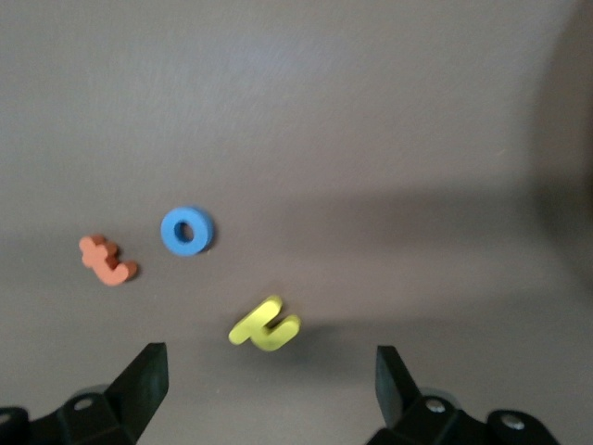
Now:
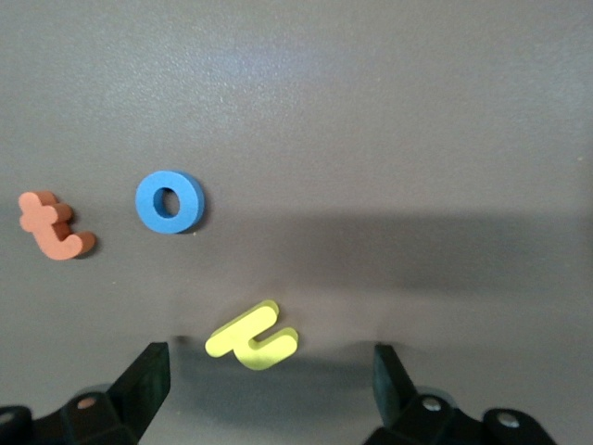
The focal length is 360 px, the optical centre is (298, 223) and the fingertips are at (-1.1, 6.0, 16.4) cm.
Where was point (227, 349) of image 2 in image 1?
[245, 337]
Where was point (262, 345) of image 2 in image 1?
[272, 331]
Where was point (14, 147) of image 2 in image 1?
[69, 202]
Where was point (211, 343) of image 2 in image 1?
[233, 334]
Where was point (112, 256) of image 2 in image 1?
[151, 277]
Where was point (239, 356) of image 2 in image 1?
[255, 342]
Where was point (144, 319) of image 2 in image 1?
[181, 322]
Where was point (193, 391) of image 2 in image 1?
[226, 373]
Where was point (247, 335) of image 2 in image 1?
[259, 325]
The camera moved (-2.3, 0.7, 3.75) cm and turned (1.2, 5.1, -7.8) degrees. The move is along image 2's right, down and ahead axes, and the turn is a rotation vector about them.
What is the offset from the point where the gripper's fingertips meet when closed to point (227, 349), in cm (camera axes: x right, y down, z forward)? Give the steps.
Same point in image 1: (245, 337)
Lens distortion: small
Without the rotation = (245, 337) rotated by (-1.2, -5.1, 7.8) degrees = (195, 337)
Shift in x = 195 - 227 = -32 px
Pixels from centre = 195 - 298 = -103 px
Depth = (focal length * move right - pixels from centre * move ahead) / shift = (360 * (-2.3) - (-103) * 3.75) / (-32) = (-828 - (-386.25)) / (-32) = -441.75 / (-32) = 13.8 cm
Right of the camera = (x - centre x) * depth / focal length = (227 - 298) * 13.8 / 360 = -2.7 cm
Down from the camera = (y - centre y) * depth / focal length = (349 - 223) * 13.8 / 360 = 4.8 cm
From the fingertips = (right, down, depth) - fingertips = (-2.7, 4.8, 13.8) - (-1.1, 6.0, 16.4) = (-1.6, -1.2, -2.6) cm
Would the fingertips close on that exact spot? maybe
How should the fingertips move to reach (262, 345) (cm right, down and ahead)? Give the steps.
Same point in image 1: (272, 331)
Lens distortion: small
Without the rotation = (272, 331) rotated by (-1.2, -5.1, 7.8) degrees = (224, 334)
Shift in x = 224 - 262 = -38 px
Pixels from centre = 224 - 298 = -74 px
Depth = (focal length * move right - pixels from centre * move ahead) / shift = (360 * (-2.3) - (-74) * 3.75) / (-38) = (-828 - (-277.5)) / (-38) = -550.5 / (-38) = 14.5 cm
Right of the camera = (x - centre x) * depth / focal length = (262 - 298) * 14.5 / 360 = -1.4 cm
Down from the camera = (y - centre y) * depth / focal length = (345 - 223) * 14.5 / 360 = 4.9 cm
From the fingertips = (right, down, depth) - fingertips = (-1.4, 4.9, 14.5) - (-1.1, 6.0, 16.4) = (-0.3, -1.1, -1.9) cm
Would the fingertips close on that exact spot? maybe
